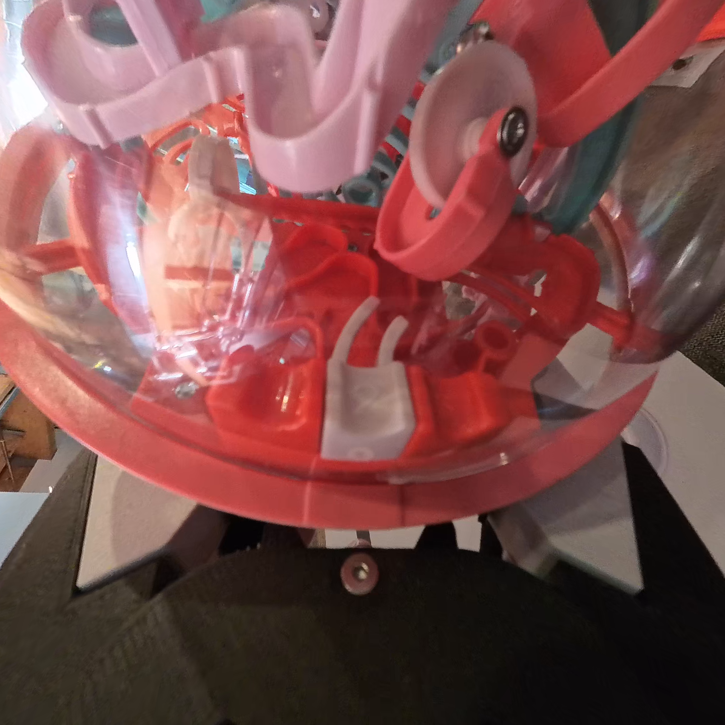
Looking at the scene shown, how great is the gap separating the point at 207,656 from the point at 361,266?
65 mm

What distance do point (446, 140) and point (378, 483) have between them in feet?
0.208

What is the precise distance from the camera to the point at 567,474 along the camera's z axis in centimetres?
6.4

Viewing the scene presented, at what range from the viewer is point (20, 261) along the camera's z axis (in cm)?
5.4

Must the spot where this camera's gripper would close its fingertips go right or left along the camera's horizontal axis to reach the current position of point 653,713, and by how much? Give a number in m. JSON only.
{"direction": "right", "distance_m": 0.036}

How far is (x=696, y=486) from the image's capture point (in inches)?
10.12

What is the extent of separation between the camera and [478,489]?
0.062m

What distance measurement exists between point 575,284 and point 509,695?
0.066 meters

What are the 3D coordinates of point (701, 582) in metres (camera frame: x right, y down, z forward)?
(0.057, 0.037, 0.051)

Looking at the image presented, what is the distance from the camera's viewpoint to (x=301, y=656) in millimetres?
41

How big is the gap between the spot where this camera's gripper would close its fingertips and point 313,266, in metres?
0.092

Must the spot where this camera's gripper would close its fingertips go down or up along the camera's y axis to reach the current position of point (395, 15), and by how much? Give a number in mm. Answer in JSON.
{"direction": "up", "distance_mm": 36}

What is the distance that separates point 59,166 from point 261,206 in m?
0.035

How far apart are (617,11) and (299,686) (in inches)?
4.89

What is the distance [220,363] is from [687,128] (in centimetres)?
9.5

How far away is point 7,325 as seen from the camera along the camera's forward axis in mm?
54

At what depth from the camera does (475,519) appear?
0.421m

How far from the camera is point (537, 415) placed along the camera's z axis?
6.1cm

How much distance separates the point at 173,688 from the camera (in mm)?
38

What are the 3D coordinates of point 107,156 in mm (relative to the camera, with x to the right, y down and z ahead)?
(-46, -38, 55)

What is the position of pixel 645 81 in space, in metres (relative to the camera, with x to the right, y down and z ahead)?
(0.050, -0.050, 0.054)

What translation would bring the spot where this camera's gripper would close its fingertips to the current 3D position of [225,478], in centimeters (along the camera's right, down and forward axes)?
(-2.6, 3.7, -9.5)
